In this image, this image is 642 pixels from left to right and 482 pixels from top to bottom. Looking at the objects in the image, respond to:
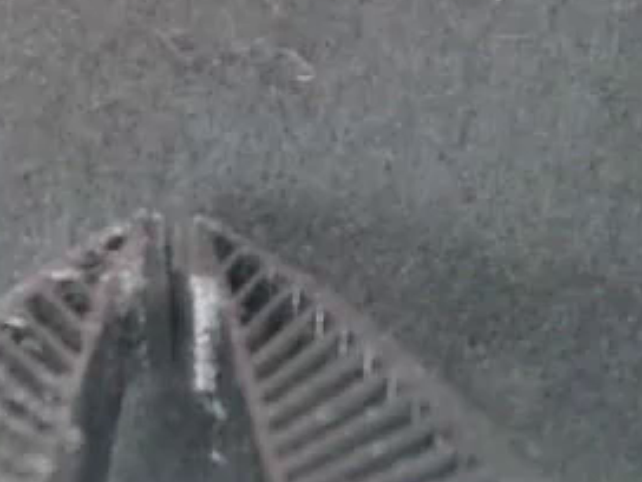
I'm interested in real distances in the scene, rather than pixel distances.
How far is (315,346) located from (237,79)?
43 millimetres

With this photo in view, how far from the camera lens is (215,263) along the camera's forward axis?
0.380 feet

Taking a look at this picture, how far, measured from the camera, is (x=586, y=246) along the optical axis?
0.142 meters

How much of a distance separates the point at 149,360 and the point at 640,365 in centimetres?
6.3

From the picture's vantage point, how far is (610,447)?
0.474 feet

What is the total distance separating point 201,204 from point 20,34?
0.031 meters

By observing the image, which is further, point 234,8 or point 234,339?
point 234,8

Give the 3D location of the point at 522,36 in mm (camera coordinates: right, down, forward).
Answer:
(26, -26, 138)

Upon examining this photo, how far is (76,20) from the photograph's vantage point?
0.419ft

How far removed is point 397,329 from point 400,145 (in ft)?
0.075

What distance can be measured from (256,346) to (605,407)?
0.057 m

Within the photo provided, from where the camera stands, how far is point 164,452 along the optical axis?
0.133 metres

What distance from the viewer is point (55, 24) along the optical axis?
127 millimetres

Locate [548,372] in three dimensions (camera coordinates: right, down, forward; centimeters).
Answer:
(2.9, 1.6, 14.2)

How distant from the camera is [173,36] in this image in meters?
0.130

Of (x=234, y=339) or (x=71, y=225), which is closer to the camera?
(x=234, y=339)

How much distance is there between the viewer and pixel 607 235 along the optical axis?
0.467 ft

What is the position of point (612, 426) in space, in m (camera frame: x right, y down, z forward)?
(0.037, 0.023, 0.145)

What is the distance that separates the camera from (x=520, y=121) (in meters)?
0.139
